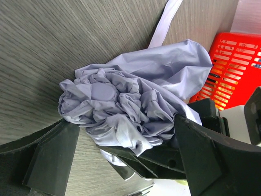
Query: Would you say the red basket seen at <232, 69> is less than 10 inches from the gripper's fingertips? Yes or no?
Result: no
